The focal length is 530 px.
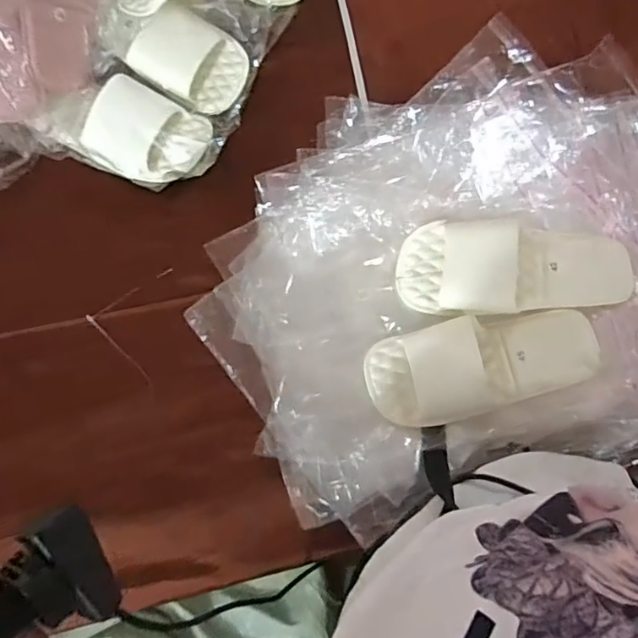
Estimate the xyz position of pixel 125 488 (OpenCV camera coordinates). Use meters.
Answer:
(-0.183, 0.164, 0.578)

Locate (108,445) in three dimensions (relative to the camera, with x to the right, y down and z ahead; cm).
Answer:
(-20.0, 12.3, 58.1)

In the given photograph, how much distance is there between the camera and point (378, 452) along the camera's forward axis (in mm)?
520

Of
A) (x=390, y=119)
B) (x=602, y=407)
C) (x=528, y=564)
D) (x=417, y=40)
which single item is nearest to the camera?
(x=528, y=564)

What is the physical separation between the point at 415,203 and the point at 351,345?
168 mm

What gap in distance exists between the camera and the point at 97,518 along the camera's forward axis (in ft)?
1.824

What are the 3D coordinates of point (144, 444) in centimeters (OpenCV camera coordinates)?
(-17.2, 12.7, 59.9)

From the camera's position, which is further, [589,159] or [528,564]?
[589,159]

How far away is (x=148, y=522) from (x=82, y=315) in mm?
229

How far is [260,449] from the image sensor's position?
1.652 ft

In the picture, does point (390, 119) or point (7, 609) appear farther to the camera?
point (390, 119)

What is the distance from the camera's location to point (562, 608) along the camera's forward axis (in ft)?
0.772

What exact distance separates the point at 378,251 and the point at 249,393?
19.2 cm

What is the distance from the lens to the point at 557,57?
2.092ft

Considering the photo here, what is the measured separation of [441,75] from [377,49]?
15.6 cm

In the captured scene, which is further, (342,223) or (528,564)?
(342,223)

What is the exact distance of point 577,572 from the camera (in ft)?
0.825

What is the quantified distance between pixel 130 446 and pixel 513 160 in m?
0.492

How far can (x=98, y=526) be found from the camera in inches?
21.85

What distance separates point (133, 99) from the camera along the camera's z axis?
624 mm

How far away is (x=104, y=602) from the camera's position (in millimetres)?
350

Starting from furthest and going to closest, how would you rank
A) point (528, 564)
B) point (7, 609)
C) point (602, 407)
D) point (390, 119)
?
point (390, 119) > point (602, 407) > point (7, 609) > point (528, 564)

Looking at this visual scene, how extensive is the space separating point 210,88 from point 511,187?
1.248 ft
